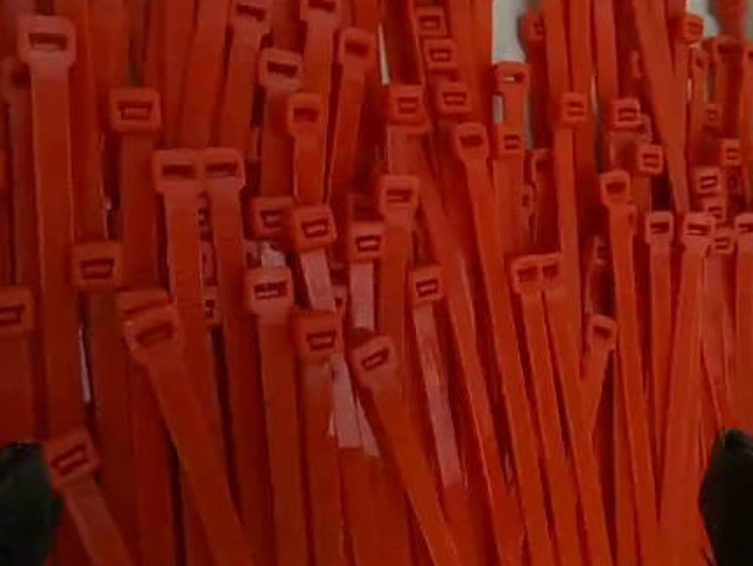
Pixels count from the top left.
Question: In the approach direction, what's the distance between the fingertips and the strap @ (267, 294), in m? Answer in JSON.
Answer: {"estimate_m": 0.04}

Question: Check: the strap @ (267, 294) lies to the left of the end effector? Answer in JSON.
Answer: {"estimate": true}

